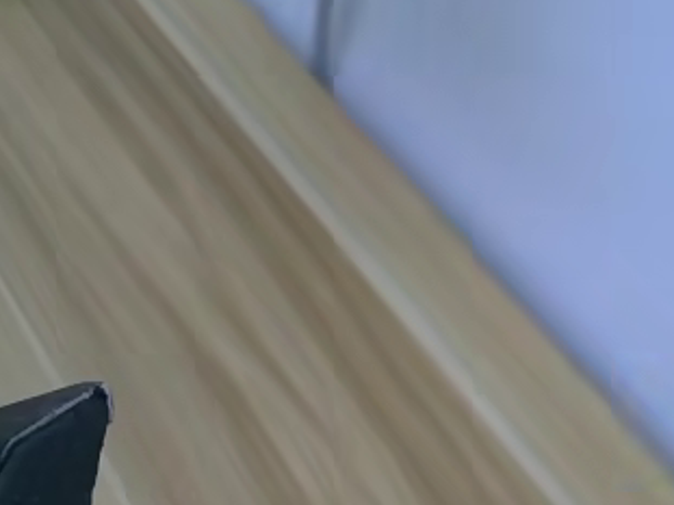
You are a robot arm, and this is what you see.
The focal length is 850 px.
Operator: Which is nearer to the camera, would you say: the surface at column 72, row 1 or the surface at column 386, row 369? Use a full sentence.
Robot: Comparing how far the surface at column 72, row 1 and the surface at column 386, row 369 are from the camera, the nearer is the surface at column 386, row 369.
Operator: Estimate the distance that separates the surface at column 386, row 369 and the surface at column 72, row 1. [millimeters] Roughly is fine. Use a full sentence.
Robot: The surface at column 72, row 1 lies at a distance from the surface at column 386, row 369 of about 264 mm.
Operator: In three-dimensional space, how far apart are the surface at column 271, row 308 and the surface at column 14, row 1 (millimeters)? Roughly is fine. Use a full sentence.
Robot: The distance separating the surface at column 271, row 308 and the surface at column 14, row 1 is roughly 229 mm.
